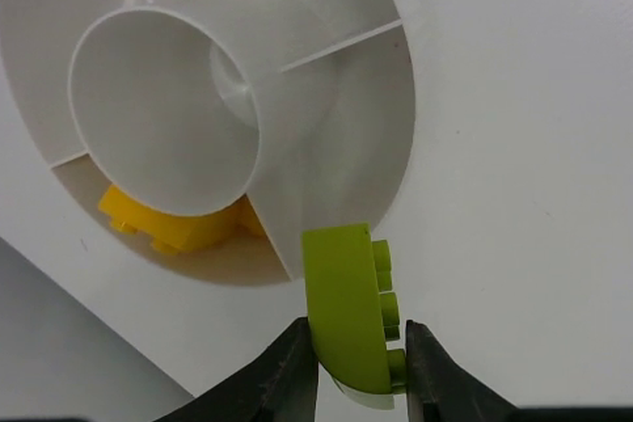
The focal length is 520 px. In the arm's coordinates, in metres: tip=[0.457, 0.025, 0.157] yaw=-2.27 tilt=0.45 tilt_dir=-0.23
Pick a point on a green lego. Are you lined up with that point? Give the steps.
Green lego: pixel (350, 298)
Going straight down, the gripper lands at: (363, 332)
Offset right in the picture ≈ -0.001 m
Offset up in the picture ≈ 0.017 m
Picture right, in the arm's axes = (cos(yaw), sin(yaw)) = (cos(-2.27), sin(-2.27)) = (-0.644, -0.765)
Picture up, in the arm's axes = (-sin(yaw), cos(yaw)) = (0.765, -0.644)
Move = offset right × picture right + offset up × picture up = -0.001 × (-0.644, -0.765) + 0.017 × (0.765, -0.644) = (0.014, -0.010) m
New position = tip + move = (0.457, 0.025) + (0.014, -0.010) = (0.471, 0.015) m
Distance to move = √(0.014² + (-0.010)²) = 0.017 m
Lined up (within 0.02 m)? 0.017 < 0.02, so yes
